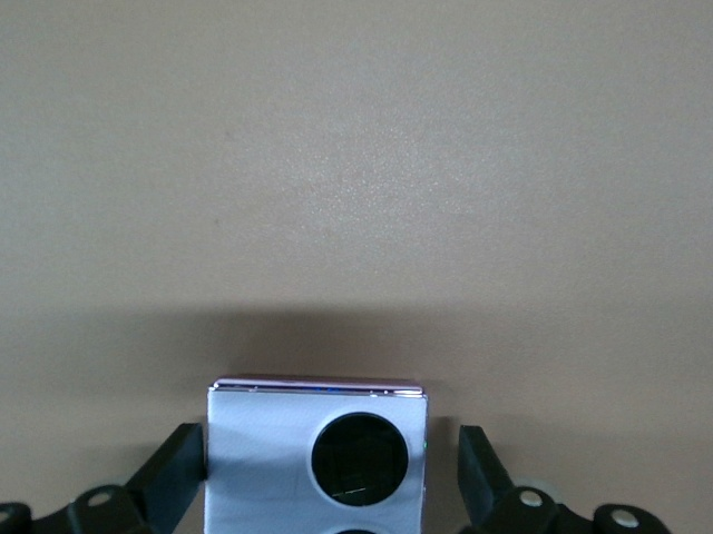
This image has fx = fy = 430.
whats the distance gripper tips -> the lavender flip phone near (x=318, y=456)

Around 22 millimetres, I'd say.

